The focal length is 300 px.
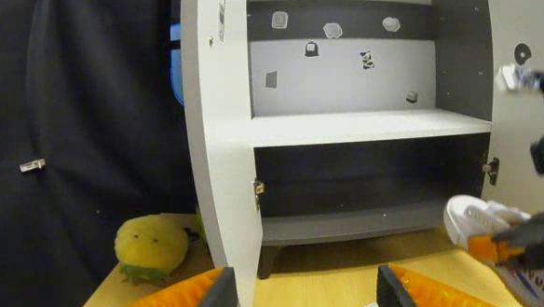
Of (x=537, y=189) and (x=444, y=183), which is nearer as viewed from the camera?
(x=537, y=189)

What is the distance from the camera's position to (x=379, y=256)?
0.584m

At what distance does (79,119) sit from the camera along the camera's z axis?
82.3 centimetres

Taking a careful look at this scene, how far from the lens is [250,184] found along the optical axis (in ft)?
1.428

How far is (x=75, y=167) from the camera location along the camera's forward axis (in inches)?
32.94

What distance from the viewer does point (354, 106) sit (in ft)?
2.391

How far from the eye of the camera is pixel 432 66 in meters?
0.677

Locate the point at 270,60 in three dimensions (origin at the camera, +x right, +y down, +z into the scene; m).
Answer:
(-0.007, -0.263, 0.709)

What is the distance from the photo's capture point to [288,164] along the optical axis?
2.472 ft

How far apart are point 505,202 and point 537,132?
0.167 m

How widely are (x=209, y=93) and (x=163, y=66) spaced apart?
0.643 metres

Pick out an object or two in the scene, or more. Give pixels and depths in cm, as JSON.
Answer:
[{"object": "open shoe cabinet", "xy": [353, 72], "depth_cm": 70.3}]

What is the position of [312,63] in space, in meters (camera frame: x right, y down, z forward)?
(0.098, -0.253, 0.705)

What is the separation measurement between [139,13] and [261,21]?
1.281ft

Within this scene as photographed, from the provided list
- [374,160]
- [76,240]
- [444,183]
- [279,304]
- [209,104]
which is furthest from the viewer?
[76,240]

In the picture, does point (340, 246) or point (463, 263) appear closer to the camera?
point (463, 263)

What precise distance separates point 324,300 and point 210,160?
1.334 feet

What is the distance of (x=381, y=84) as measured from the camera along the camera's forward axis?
70.6cm
